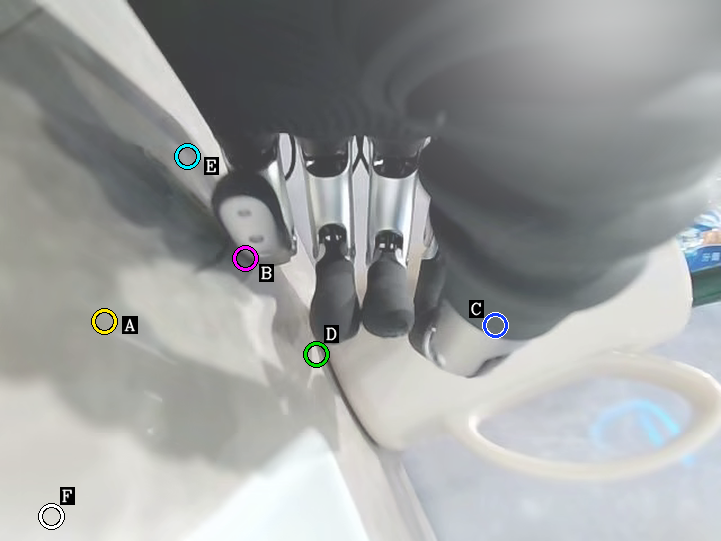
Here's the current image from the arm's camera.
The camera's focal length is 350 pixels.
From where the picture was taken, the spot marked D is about 0.146 metres away.
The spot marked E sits 0.107 metres from the camera.
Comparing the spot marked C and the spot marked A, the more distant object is the spot marked C.
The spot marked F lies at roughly 0.035 metres from the camera.
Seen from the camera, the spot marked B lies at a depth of 0.115 metres.
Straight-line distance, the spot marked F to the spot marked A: 0.025 metres.
